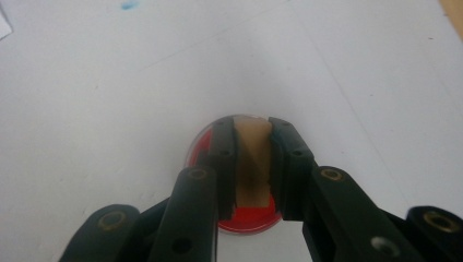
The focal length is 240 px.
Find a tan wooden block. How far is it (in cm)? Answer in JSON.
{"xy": [252, 158], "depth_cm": 10.1}
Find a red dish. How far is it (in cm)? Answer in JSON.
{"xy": [248, 219], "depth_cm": 15.4}
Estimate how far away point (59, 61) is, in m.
0.15
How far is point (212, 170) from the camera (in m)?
0.08
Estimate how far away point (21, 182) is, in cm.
14.2
